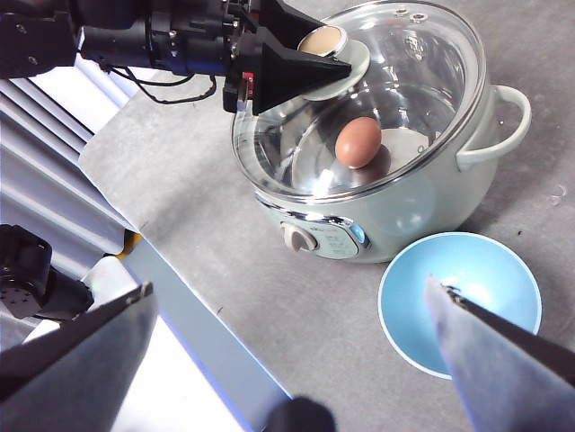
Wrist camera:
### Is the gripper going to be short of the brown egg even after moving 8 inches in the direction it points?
Yes.

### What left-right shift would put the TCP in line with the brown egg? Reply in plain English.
2.6 inches right, approximately.

